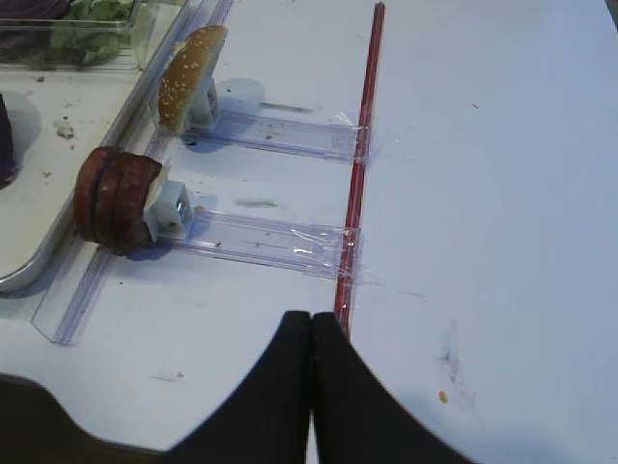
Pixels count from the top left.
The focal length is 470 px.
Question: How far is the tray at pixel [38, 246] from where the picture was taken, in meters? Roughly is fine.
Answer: 0.30 m

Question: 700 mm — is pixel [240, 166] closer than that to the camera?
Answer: Yes

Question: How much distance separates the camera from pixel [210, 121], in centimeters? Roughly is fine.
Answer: 39 cm

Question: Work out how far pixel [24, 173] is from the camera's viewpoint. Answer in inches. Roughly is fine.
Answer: 14 in

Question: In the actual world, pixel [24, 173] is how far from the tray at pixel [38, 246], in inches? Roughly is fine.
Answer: 4 in

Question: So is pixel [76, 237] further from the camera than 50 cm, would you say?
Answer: No

